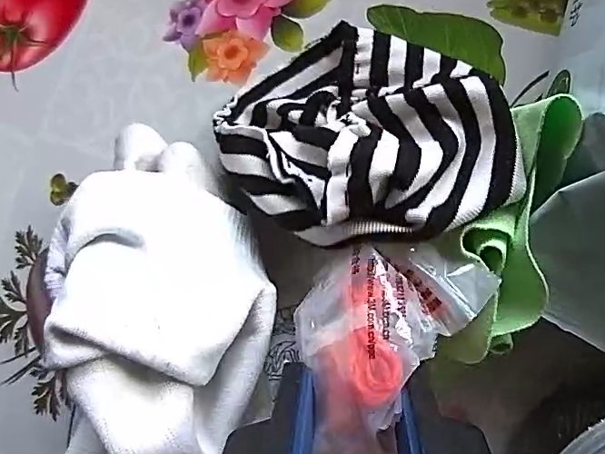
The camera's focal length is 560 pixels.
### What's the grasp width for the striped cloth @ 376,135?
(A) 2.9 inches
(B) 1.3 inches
(A)

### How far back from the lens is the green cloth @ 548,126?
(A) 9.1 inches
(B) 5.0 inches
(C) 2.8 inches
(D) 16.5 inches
(B)

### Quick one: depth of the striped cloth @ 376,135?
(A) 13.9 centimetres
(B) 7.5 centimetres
(A)

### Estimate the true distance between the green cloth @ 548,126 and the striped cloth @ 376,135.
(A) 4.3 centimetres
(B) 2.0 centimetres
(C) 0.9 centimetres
(A)

